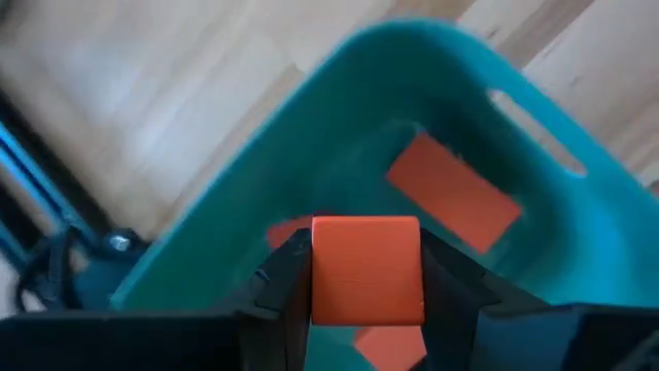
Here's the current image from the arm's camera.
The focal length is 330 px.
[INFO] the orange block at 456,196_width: 1 inch
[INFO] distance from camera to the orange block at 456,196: 6 inches
